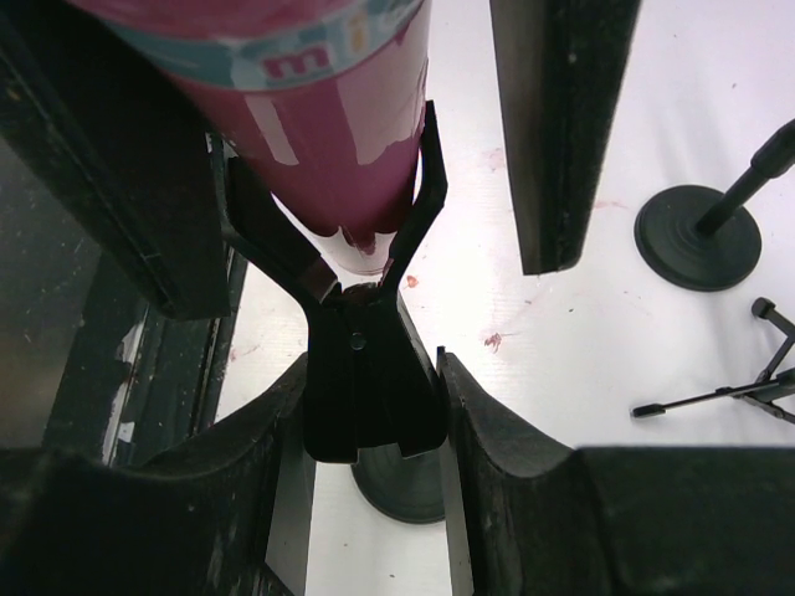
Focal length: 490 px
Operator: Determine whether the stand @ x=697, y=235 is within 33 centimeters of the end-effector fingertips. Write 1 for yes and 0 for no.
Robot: 0
